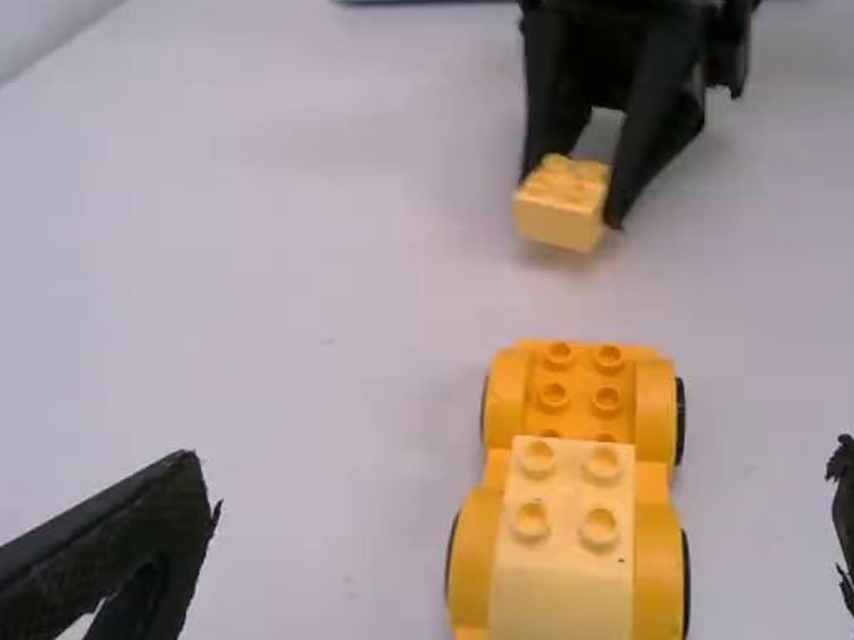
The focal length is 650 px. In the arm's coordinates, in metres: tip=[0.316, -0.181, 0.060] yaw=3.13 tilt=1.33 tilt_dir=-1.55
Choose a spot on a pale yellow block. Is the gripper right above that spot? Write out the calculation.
Pale yellow block: at (562, 584)
Going straight down, the gripper lands: below the picture
Error right in the picture ≈ 0.001 m
Error up in the picture ≈ 0.012 m
Picture right, in the arm's axes = (cos(yaw), sin(yaw)) = (cos(3.13), sin(3.13)) = (-1.000, 0.012)
Picture up, in the arm's axes = (-sin(yaw), cos(yaw)) = (-0.012, -1.000)
Move = error right · picture right + error up · picture up = 0.001 · (-1.000, 0.012) + 0.012 · (-0.012, -1.000) = (-0.001, -0.012) m
Goal = tip + move = (0.316, -0.181) + (-0.001, -0.012) = (0.315, -0.193) m
Length of the move = √((-0.001)² + (-0.012)²) = 0.012 m
Lined up (within 0.02 m)? 0.012 < 0.02, so yes
